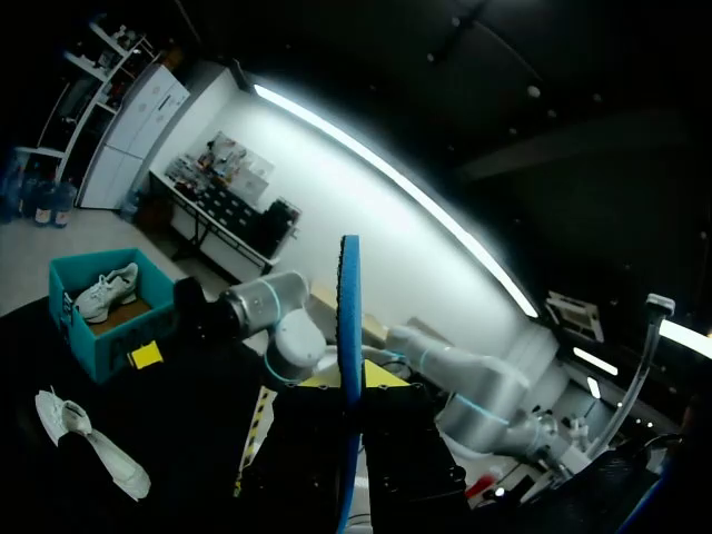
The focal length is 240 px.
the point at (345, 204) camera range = 308.8 centimeters.
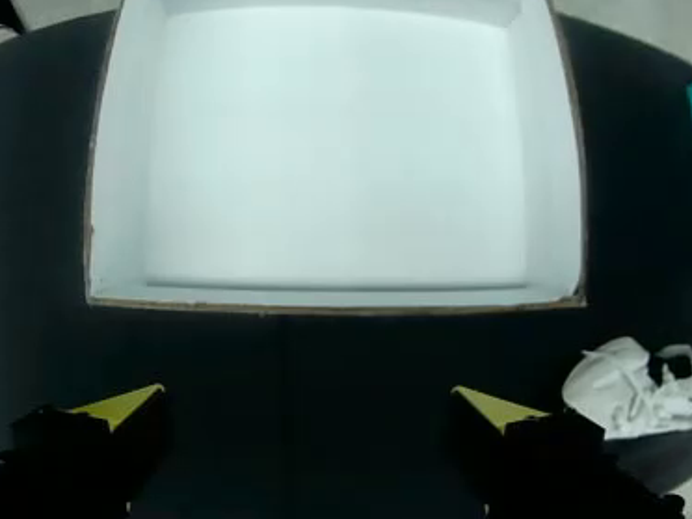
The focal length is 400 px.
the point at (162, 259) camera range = 33.5 centimeters.
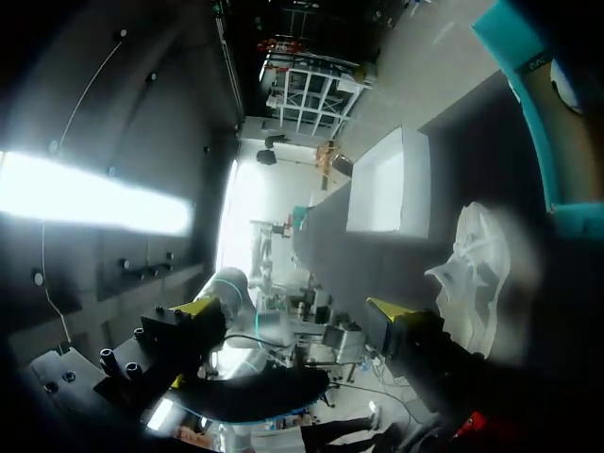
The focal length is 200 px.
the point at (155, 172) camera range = 256.9 centimeters.
